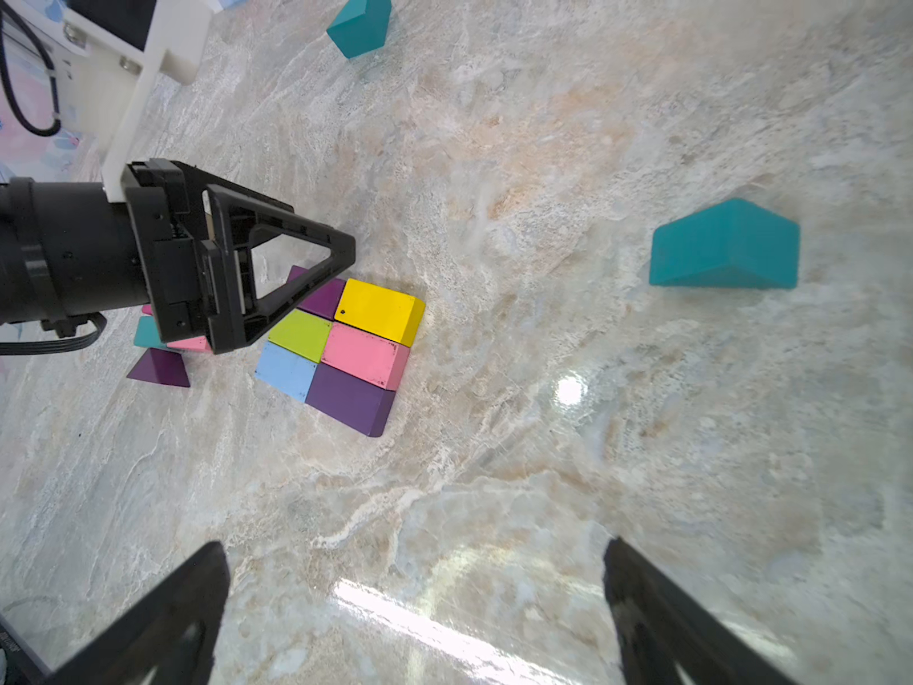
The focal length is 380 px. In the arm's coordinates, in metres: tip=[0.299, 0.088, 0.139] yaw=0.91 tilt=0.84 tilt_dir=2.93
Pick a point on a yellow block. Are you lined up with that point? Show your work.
Yellow block: at (379, 310)
Spot straight below the gripper: (529, 506)
Offset right in the image ≈ -0.091 m
Offset up in the image ≈ 0.113 m
Image right, in the arm's axes = (cos(yaw), sin(yaw)) = (cos(0.91), sin(0.91)) = (0.614, 0.790)
Image up, in the arm's axes = (-sin(yaw), cos(yaw)) = (-0.790, 0.614)
Move = offset right * image right + offset up * image up = -0.091 * (0.614, 0.790) + 0.113 * (-0.790, 0.614) = (-0.145, -0.003) m
Goal = tip + move = (0.299, 0.088) + (-0.145, -0.003) = (0.154, 0.085) m
Length of the move = sqrt((-0.145)^2 + (-0.003)^2) = 0.145 m
Lined up (within 0.02 m)? 0.145 >= 0.02, so no
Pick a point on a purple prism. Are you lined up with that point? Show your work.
Purple prism: at (352, 401)
Spot straight below the gripper: (529, 506)
Offset right in the image ≈ -0.110 m
Offset up in the image ≈ 0.057 m
Image right, in the arm's axes = (cos(yaw), sin(yaw)) = (cos(0.91), sin(0.91)) = (0.614, 0.790)
Image up, in the arm's axes = (-sin(yaw), cos(yaw)) = (-0.790, 0.614)
Move = offset right * image right + offset up * image up = -0.110 * (0.614, 0.790) + 0.057 * (-0.790, 0.614) = (-0.113, -0.052) m
Goal = tip + move = (0.299, 0.088) + (-0.113, -0.052) = (0.186, 0.036) m
Length of the move = sqrt((-0.113)^2 + (-0.052)^2) = 0.124 m
Lined up (within 0.02 m)? 0.124 >= 0.02, so no
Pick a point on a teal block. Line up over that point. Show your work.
Teal block: at (732, 246)
Spot straight below the gripper: (529, 506)
Offset right in the image ≈ 0.100 m
Offset up in the image ≈ 0.107 m
Image right, in the arm's axes = (cos(yaw), sin(yaw)) = (cos(0.91), sin(0.91)) = (0.614, 0.790)
Image up, in the arm's axes = (-sin(yaw), cos(yaw)) = (-0.790, 0.614)
Move = offset right * image right + offset up * image up = 0.100 * (0.614, 0.790) + 0.107 * (-0.790, 0.614) = (-0.023, 0.145) m
Goal = tip + move = (0.299, 0.088) + (-0.023, 0.145) = (0.276, 0.233) m
Length of the move = sqrt((-0.023)^2 + 0.145^2) = 0.147 m
Lined up to begin with (within 0.02 m)? 0.147 >= 0.02, so no
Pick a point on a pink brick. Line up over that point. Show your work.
Pink brick: at (371, 358)
Spot straight below the gripper: (529, 506)
Offset right in the image ≈ -0.095 m
Offset up in the image ≈ 0.083 m
Image right, in the arm's axes = (cos(yaw), sin(yaw)) = (cos(0.91), sin(0.91)) = (0.614, 0.790)
Image up, in the arm's axes = (-sin(yaw), cos(yaw)) = (-0.790, 0.614)
Move = offset right * image right + offset up * image up = -0.095 * (0.614, 0.790) + 0.083 * (-0.790, 0.614) = (-0.124, -0.024) m
Goal = tip + move = (0.299, 0.088) + (-0.124, -0.024) = (0.175, 0.064) m
Length of the move = sqrt((-0.124)^2 + (-0.024)^2) = 0.126 m
Lined up to begin with (within 0.02 m)? 0.126 >= 0.02, so no
